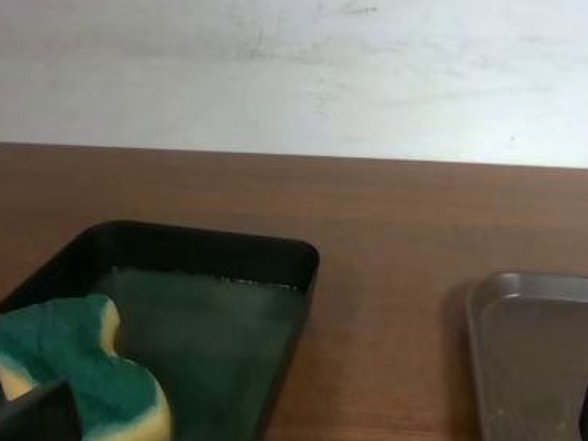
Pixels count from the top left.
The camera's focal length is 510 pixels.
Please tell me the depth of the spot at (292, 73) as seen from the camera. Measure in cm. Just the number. 57.6
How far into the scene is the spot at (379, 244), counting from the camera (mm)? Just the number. 444
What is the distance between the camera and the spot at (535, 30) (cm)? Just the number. 51.0
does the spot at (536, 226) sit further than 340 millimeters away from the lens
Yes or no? Yes
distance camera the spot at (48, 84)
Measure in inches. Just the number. 25.0
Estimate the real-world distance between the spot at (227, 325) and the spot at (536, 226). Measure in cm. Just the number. 29.7
